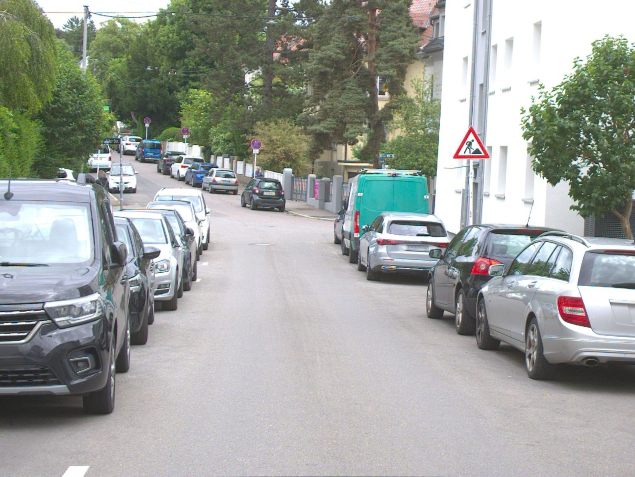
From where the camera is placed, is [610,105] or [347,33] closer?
[610,105]

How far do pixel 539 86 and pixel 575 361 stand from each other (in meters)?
19.6

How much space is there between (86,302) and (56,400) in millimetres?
739

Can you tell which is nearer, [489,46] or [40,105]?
[40,105]

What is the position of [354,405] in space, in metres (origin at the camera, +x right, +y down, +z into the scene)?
(0.30, 1.35, 11.07)

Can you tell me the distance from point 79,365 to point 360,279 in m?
20.3

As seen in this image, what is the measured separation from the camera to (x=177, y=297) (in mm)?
19860

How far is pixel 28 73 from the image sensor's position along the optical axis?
34.4m

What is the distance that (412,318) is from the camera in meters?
20.3

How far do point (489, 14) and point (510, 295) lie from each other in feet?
81.2

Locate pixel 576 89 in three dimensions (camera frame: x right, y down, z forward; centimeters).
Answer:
(552, -316, 2899)

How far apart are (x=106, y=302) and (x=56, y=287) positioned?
0.38 metres

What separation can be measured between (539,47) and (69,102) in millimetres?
14052

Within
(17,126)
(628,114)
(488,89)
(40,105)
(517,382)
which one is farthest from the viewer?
(488,89)

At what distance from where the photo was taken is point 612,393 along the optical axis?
505 inches

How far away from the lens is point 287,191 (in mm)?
65191

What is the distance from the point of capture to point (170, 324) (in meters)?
18.3

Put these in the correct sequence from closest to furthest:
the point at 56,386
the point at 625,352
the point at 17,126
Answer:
the point at 56,386 → the point at 625,352 → the point at 17,126

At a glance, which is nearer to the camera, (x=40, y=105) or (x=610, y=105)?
(x=610, y=105)

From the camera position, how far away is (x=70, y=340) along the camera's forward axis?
31.3ft

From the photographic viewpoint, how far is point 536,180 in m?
31.5

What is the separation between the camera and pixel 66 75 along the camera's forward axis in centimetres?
3552

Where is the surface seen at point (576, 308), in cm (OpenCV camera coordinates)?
(239, 64, 1255)
